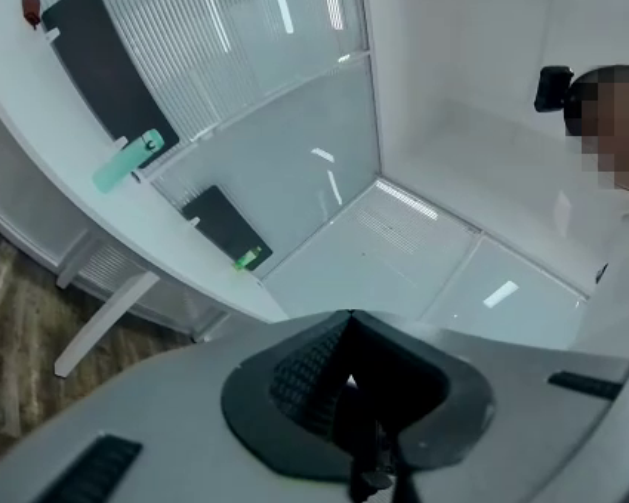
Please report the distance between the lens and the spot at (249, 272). 6.0 feet
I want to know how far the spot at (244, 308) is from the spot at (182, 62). 3.8 feet
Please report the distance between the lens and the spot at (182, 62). 2.3 feet
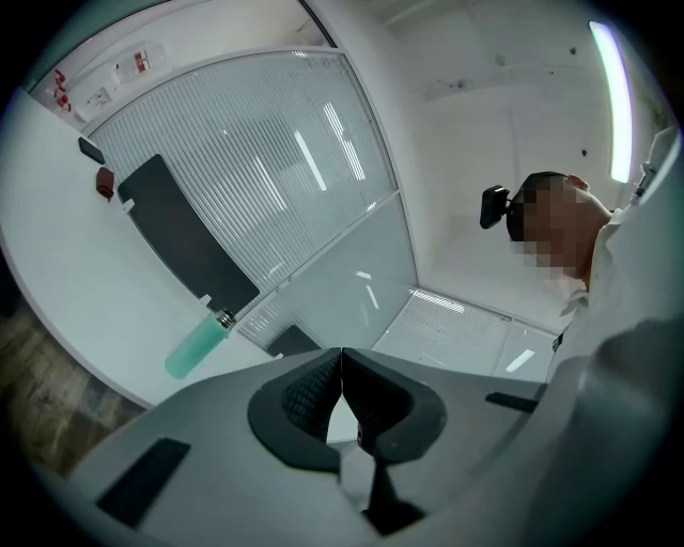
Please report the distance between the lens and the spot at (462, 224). 4.2 feet
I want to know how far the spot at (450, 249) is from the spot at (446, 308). 2.2 feet
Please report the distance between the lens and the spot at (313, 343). 3.6 feet
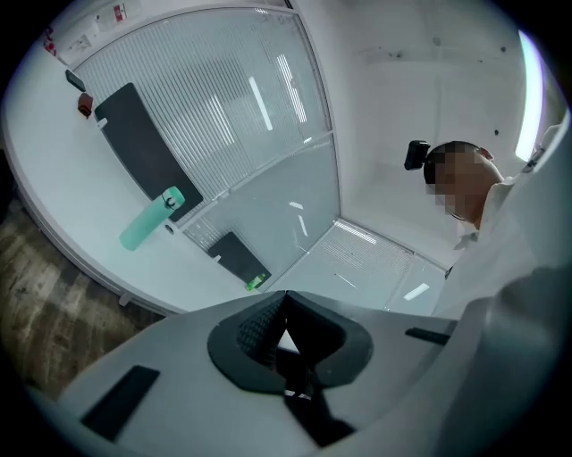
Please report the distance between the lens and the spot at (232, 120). 2.2 feet
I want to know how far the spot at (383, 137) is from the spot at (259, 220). 5.7 feet
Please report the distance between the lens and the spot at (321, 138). 3.8 feet
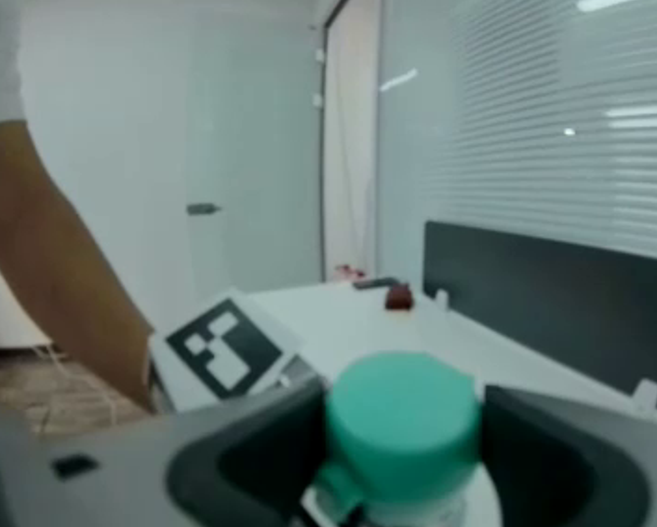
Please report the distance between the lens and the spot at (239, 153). 6.0 feet
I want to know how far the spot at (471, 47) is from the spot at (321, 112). 4.9 feet
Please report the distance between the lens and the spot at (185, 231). 6.0 feet
